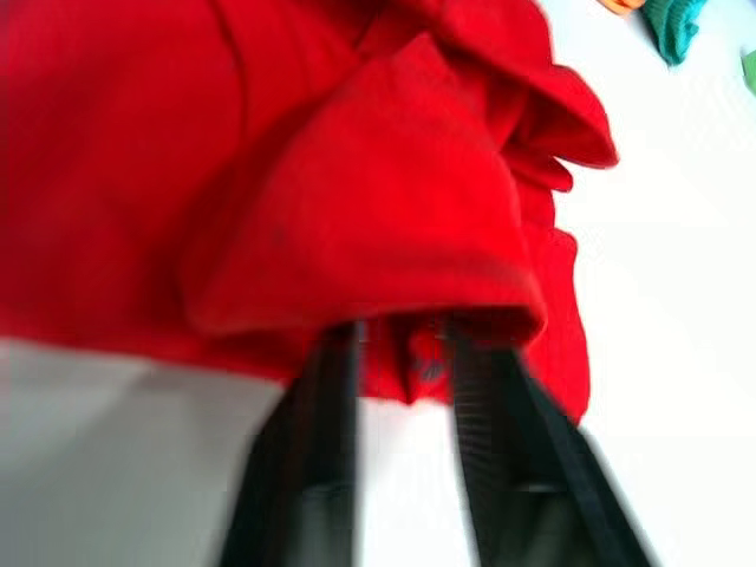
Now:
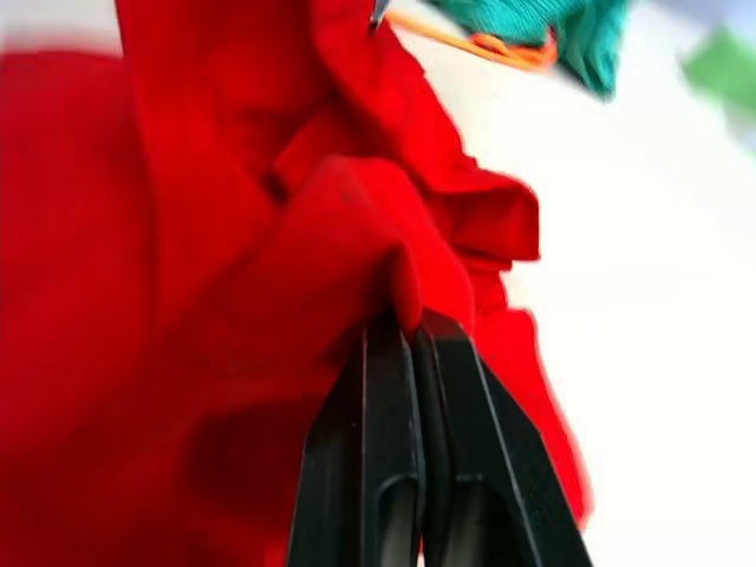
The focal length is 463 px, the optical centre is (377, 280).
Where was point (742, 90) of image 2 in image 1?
out of view
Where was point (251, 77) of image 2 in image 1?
out of view
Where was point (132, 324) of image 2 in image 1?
[226, 103]
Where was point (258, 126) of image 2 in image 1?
out of view
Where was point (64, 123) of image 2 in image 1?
out of view
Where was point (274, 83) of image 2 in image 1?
out of view
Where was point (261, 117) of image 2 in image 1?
out of view
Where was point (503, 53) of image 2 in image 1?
out of view
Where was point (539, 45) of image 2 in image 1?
out of view
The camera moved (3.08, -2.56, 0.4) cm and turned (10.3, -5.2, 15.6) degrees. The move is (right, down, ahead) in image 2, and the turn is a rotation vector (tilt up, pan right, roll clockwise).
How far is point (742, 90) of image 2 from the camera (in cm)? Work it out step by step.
Match in image 1: out of view, so can't triangulate
Estimated depth ≈ 47.6 cm
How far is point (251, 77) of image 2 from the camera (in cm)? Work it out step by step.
Match in image 1: out of view, so can't triangulate
Estimated depth ≈ 15.7 cm
